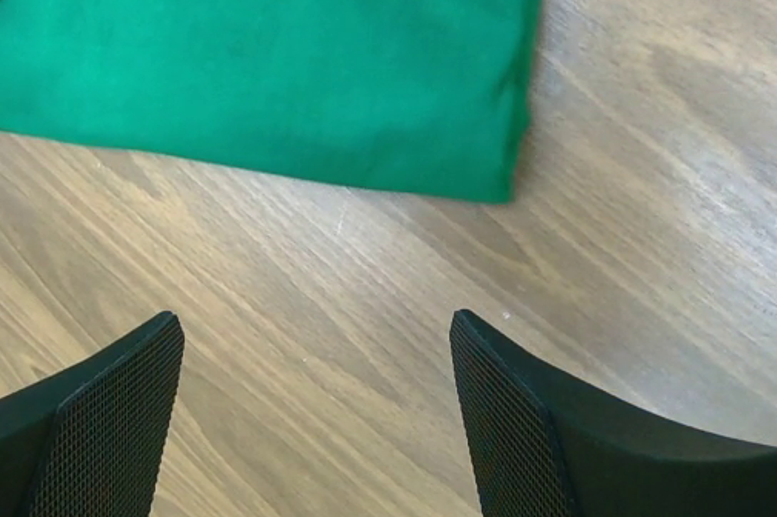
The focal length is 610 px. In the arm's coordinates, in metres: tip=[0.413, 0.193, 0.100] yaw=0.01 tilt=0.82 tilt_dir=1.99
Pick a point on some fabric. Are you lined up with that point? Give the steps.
Fabric: pixel (326, 26)
Spot straight below the gripper: (408, 270)
Offset right in the picture ≈ -0.024 m
Offset up in the picture ≈ 0.085 m
Picture right, in the arm's axes = (cos(yaw), sin(yaw)) = (cos(0.01), sin(0.01)) = (1.000, 0.010)
Picture up, in the arm's axes = (-sin(yaw), cos(yaw)) = (-0.010, 1.000)
Move = offset right * picture right + offset up * picture up = -0.024 * (1.000, 0.010) + 0.085 * (-0.010, 1.000) = (-0.025, 0.085) m
Goal = tip + move = (0.413, 0.193) + (-0.025, 0.085) = (0.388, 0.278) m
Length of the move = sqrt((-0.025)^2 + 0.085^2) = 0.089 m
Lined up (within 0.02 m)? 0.089 >= 0.02, so no
